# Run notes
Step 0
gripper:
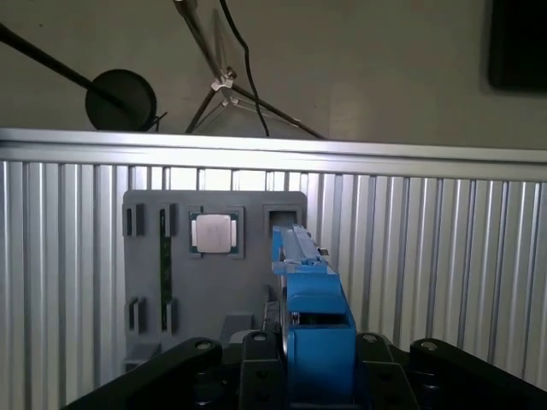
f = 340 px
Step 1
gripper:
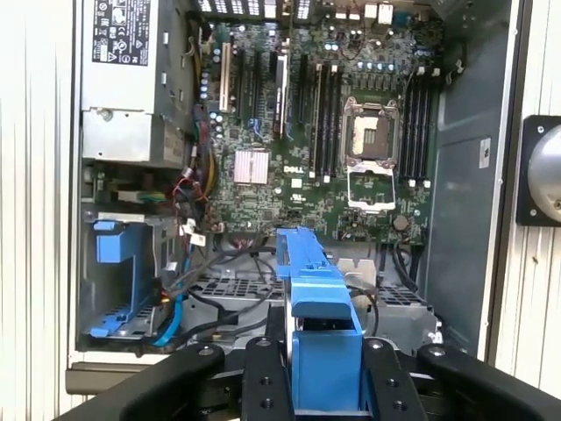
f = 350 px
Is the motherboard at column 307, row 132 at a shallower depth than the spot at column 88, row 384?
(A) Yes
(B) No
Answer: B
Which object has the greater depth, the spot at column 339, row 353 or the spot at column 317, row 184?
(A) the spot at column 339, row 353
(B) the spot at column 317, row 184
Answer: B
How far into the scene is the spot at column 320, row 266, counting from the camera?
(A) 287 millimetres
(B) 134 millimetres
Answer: B
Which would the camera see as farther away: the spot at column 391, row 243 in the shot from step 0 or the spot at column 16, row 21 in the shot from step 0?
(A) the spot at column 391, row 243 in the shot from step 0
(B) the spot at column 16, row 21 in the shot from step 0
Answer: B
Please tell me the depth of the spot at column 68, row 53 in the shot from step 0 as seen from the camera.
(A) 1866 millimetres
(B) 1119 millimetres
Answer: B
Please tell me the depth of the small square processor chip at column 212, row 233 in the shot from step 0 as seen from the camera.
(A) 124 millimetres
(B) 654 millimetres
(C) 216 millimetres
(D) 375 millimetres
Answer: D
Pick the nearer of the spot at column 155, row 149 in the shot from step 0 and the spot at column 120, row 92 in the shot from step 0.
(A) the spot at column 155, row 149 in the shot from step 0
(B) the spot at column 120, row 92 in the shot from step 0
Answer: A
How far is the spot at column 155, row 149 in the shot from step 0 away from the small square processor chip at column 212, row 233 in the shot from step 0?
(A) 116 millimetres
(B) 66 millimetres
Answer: A
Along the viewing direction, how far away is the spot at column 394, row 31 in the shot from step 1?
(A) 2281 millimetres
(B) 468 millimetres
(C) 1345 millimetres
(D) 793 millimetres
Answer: B
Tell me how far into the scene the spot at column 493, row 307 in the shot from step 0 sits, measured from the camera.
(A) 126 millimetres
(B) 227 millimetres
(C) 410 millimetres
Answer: C
